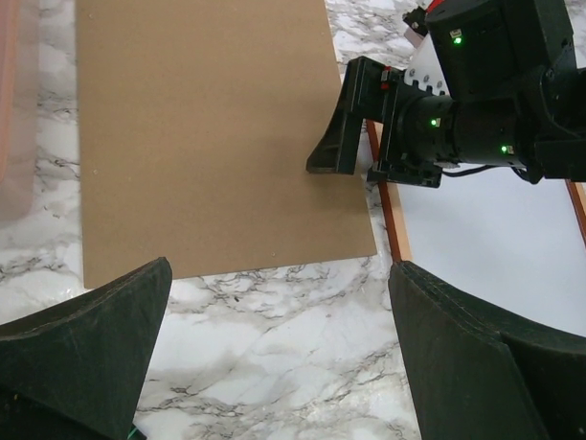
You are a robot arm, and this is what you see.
the depth at the frame rail located at (x=391, y=223) (centimetres)?
44
Where in the image do you see any board, and how far from the camera (in centimetres)?
(x=200, y=123), 41 centimeters
